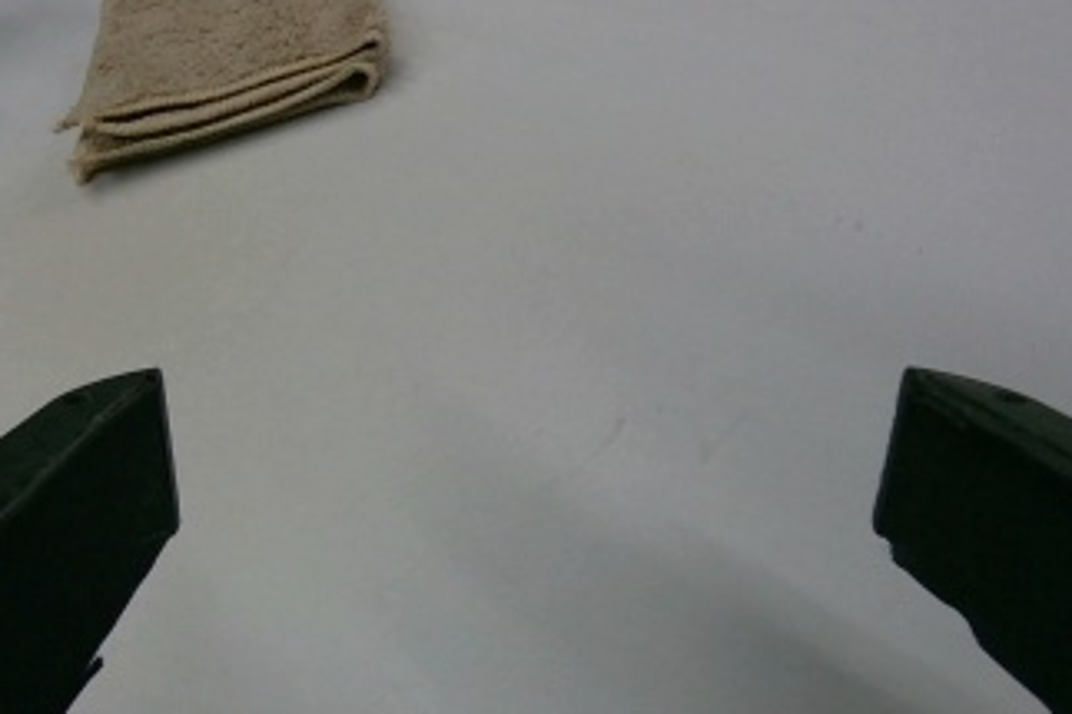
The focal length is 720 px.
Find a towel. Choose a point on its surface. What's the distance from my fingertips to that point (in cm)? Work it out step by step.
Where the fingertips would meet: pixel (513, 397), depth: about 11.2 cm
Towel: pixel (243, 48), depth: about 28.4 cm
Ahead = object depth - fingertip depth = 28.4 - 11.2 = 17.2 cm
Right of the fingertips: about -9.2 cm
Down from the fingertips: about -12.5 cm
Straight-line distance = sqrt(ahead^2 + right^2 + down^2) = sqrt(17.2^2 + (-9.2)^2 + (-12.5)^2) = 23.2 cm
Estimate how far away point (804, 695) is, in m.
0.118
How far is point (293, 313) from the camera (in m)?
0.204
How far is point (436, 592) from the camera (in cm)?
14.3
